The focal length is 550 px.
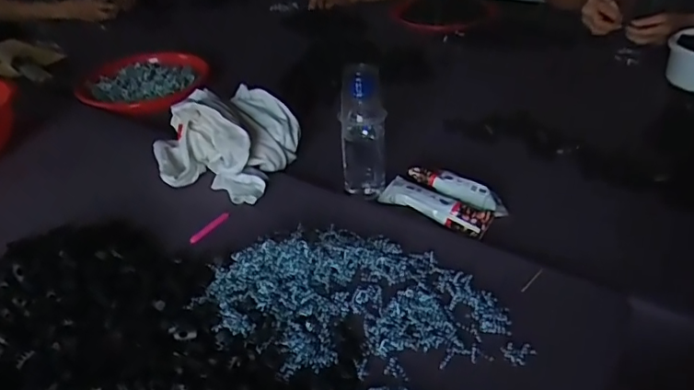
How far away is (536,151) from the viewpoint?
0.86 m

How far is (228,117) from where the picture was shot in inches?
30.12

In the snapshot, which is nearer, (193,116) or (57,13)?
(193,116)

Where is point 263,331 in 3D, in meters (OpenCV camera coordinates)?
(-0.083, 0.136, 0.543)

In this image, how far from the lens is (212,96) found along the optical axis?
85.3 cm

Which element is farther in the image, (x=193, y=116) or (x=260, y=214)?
(x=193, y=116)

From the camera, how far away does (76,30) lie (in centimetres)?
147.5

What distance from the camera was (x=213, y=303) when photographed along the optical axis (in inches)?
22.73

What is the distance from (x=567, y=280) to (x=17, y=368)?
57.2 centimetres

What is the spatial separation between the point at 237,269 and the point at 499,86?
2.539 ft

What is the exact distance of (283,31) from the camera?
1565 mm

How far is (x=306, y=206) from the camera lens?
2.356 ft

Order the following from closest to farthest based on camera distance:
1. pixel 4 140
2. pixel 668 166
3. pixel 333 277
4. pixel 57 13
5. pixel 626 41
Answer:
pixel 333 277
pixel 668 166
pixel 4 140
pixel 626 41
pixel 57 13

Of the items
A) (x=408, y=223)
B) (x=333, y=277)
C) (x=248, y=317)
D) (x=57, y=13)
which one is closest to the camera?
(x=248, y=317)

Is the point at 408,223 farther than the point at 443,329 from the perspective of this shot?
Yes

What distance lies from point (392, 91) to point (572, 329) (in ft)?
2.01

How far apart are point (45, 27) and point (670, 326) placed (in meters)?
1.58

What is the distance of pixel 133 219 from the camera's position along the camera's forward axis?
71.1cm

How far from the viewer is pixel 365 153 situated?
0.78m

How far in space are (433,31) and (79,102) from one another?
0.78m

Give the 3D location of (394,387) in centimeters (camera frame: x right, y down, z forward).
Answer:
(4.3, 17.7, 50.1)

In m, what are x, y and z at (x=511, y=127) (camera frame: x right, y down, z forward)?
(0.279, -0.115, 0.927)

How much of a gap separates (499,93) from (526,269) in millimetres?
644
